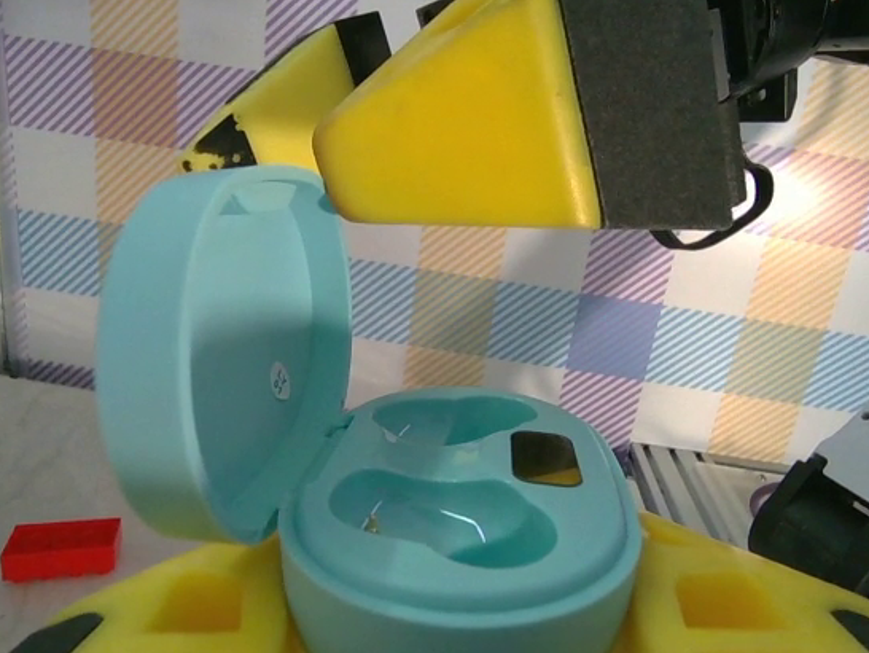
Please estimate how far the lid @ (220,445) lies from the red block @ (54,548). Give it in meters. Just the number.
0.433
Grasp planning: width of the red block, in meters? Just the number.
0.035
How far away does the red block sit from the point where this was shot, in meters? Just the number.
0.405
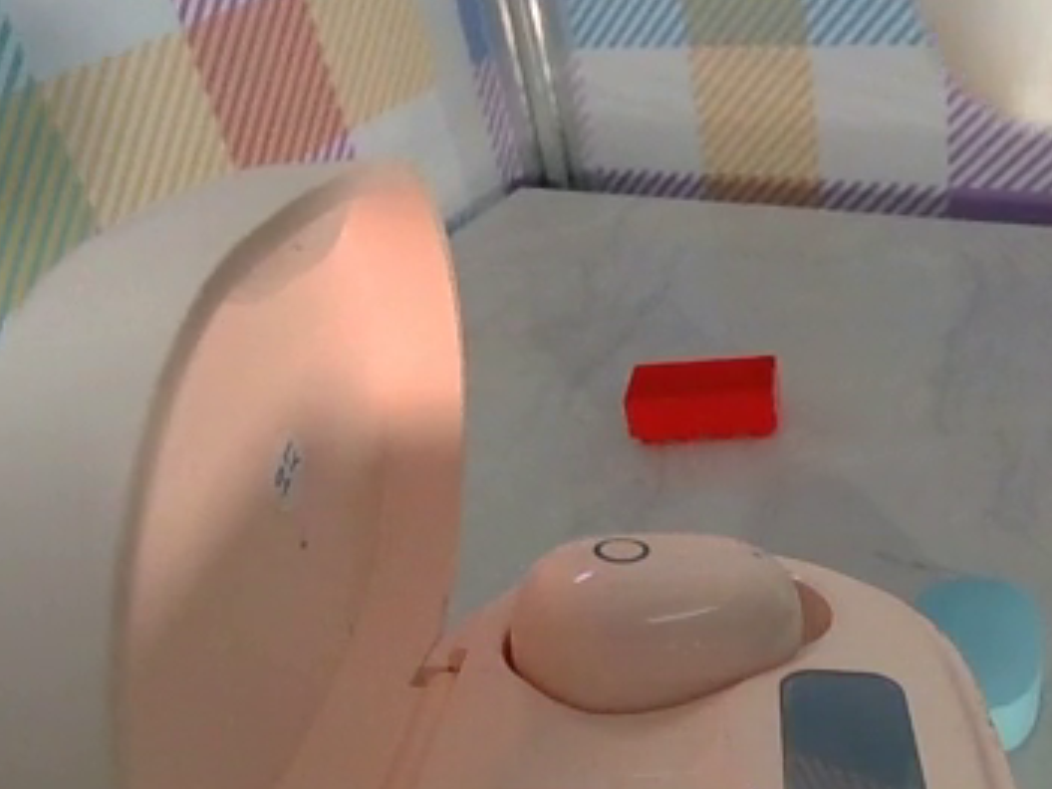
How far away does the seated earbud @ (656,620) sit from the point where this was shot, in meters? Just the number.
0.079
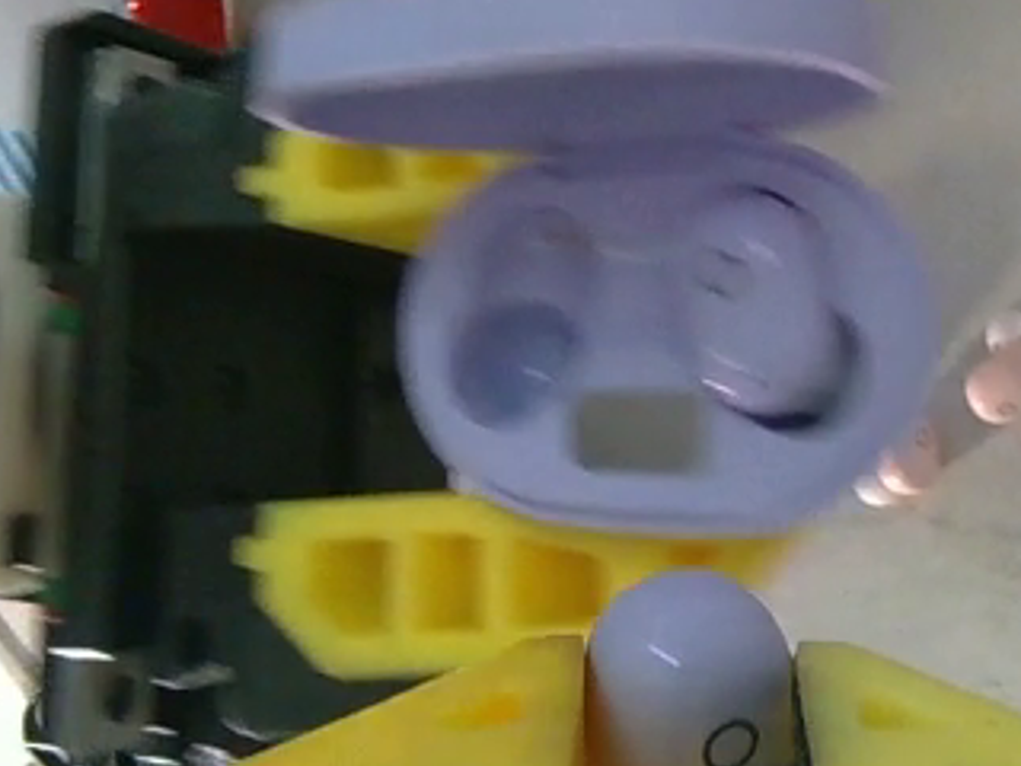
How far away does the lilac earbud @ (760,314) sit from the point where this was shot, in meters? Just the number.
0.120
